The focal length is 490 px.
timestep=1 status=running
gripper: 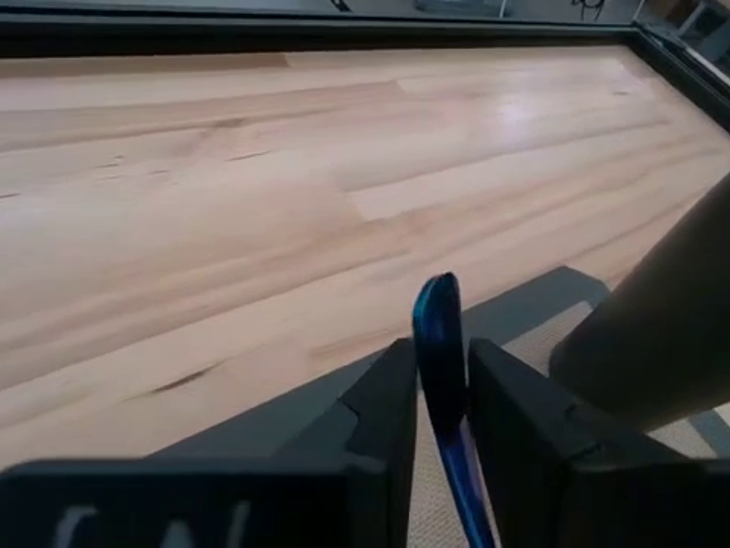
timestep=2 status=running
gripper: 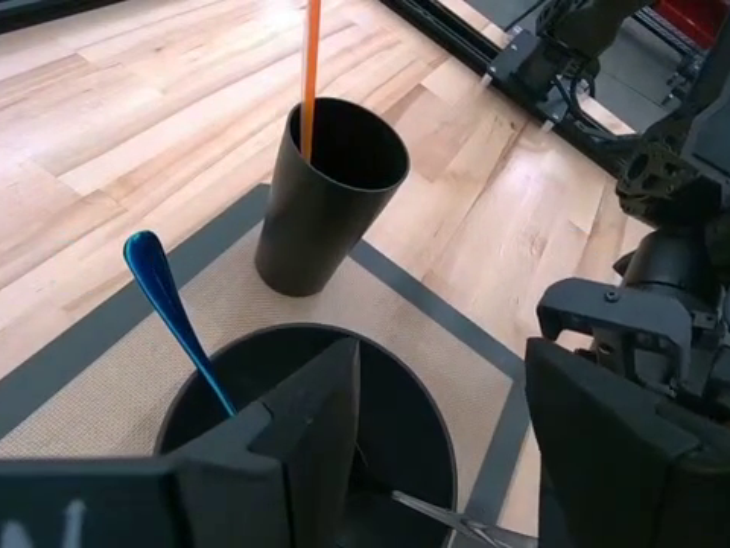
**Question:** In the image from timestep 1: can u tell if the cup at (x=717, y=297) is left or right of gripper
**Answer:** Right.

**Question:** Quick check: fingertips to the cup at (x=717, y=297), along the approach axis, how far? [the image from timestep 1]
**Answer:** Roughly 5.8cm.

